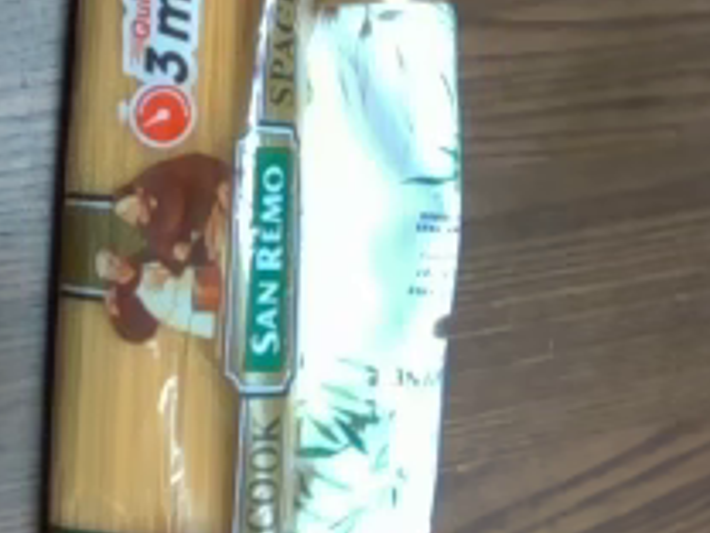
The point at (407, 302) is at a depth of 0.361 m.
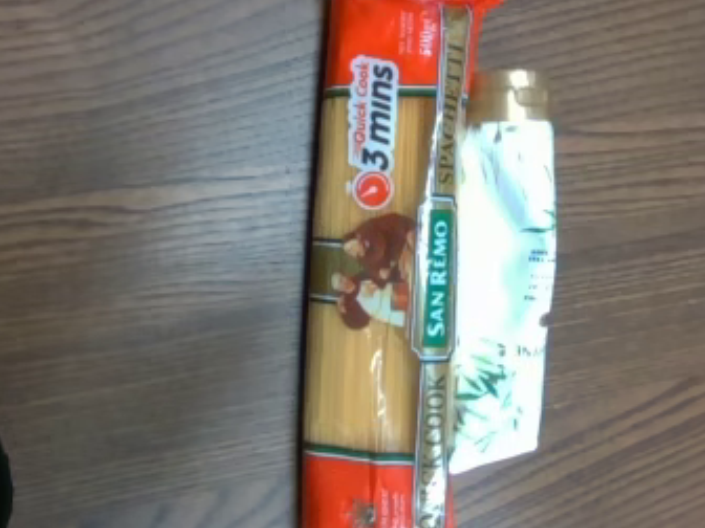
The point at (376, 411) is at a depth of 0.340 m.
